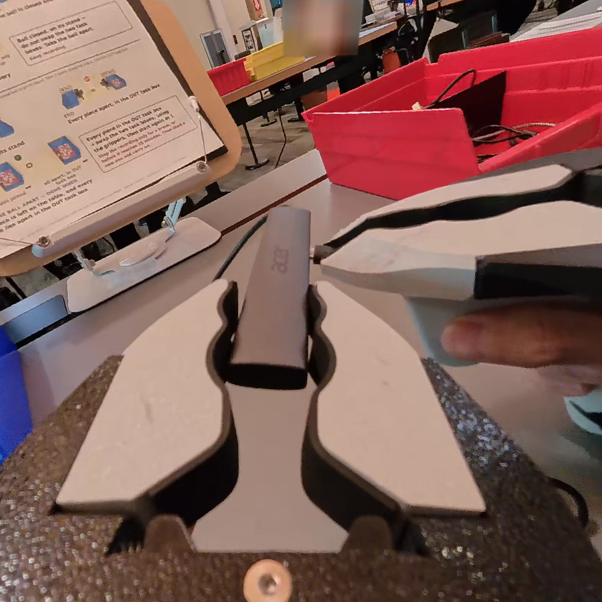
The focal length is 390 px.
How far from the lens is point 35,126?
39.8 cm

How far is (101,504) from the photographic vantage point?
0.190 ft

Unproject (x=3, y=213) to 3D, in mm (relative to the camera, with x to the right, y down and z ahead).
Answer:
(-302, -86, 371)

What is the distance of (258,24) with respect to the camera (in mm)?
2255

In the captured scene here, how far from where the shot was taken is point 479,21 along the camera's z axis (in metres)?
0.807

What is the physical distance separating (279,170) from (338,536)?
66.2cm

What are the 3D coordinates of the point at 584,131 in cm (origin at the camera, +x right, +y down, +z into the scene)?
(25.2, -15.0, 38.1)

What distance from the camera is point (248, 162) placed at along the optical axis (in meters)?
3.990

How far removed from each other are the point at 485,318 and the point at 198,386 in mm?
100

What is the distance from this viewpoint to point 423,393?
0.084 m

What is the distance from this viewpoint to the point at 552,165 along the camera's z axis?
16.1cm

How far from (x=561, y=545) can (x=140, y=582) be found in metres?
0.060

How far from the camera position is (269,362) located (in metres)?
0.100

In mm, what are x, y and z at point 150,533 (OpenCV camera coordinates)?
(-23, 35, 54)

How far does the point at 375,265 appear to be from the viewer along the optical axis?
0.138 metres
